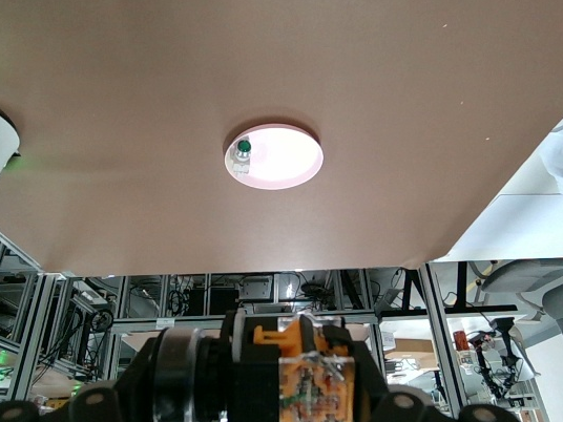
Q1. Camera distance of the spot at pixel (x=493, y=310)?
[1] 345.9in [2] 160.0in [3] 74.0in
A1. 3

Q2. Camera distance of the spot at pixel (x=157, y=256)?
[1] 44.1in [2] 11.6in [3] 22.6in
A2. 1

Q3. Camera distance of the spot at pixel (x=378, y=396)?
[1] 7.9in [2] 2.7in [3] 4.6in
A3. 3

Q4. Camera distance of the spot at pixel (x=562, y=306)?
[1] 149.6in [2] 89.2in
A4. 2

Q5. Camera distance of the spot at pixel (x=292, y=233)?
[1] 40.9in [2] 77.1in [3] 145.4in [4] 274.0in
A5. 1

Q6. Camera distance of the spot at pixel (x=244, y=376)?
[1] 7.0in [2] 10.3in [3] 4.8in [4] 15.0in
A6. 3

